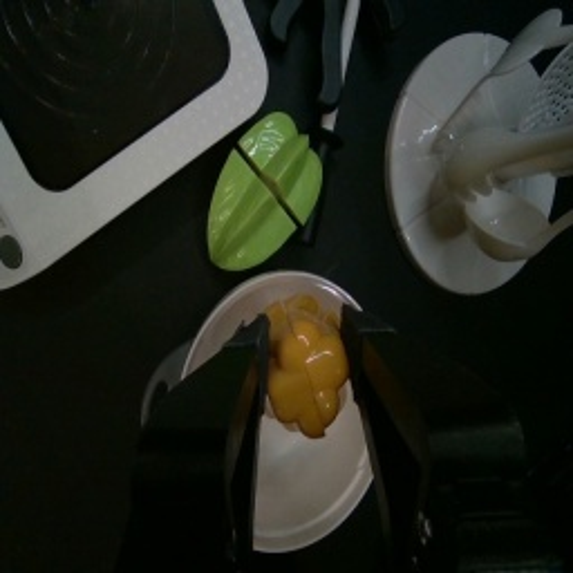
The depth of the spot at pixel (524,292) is 26.5 cm.
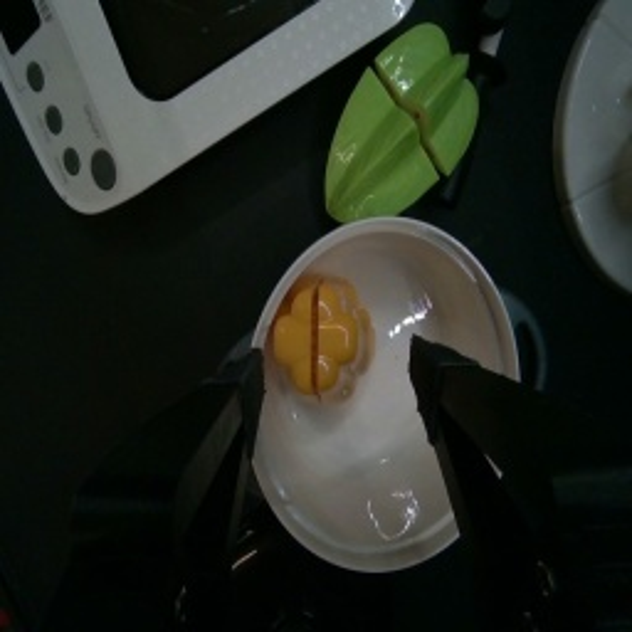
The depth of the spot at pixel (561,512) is 7.0 cm.
